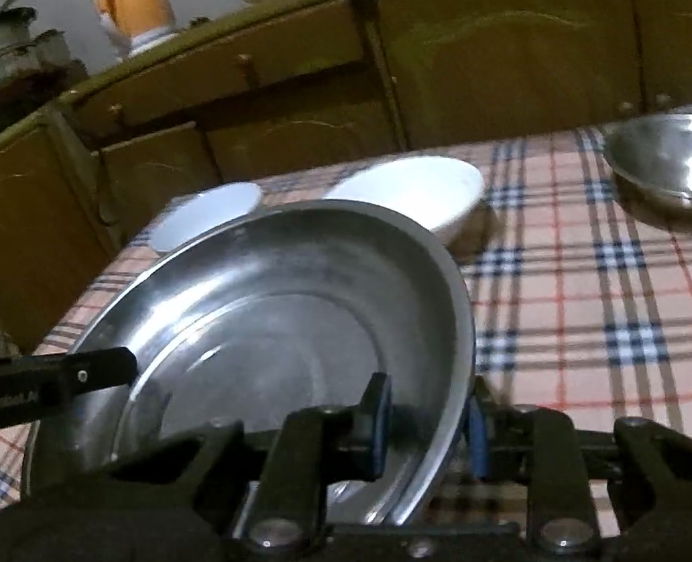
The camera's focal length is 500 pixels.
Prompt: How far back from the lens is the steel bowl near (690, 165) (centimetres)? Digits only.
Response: 39.6

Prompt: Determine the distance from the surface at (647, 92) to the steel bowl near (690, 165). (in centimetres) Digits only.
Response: 26.1

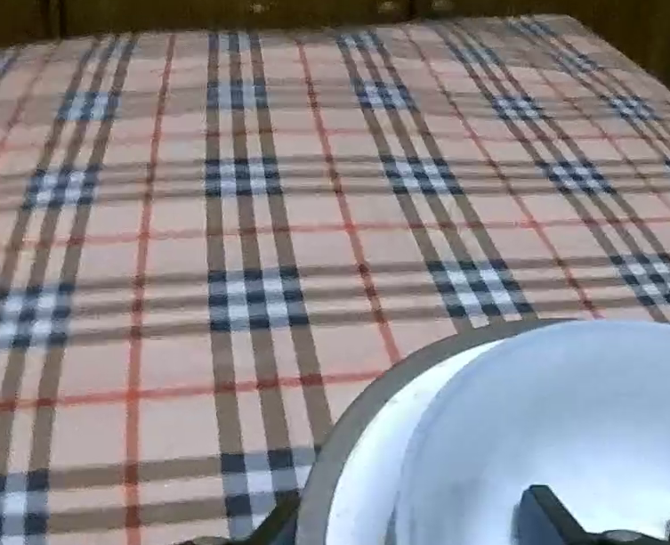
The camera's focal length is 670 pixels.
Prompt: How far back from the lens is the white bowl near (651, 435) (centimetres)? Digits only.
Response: 16.4

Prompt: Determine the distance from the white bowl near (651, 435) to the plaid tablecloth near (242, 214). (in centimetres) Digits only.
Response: 22.5

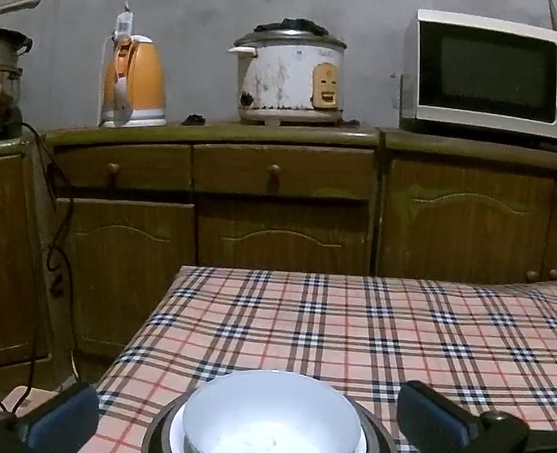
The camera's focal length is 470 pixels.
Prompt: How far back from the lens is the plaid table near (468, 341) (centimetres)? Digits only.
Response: 60.0

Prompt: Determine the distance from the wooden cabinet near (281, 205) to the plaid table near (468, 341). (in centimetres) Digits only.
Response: 50.0

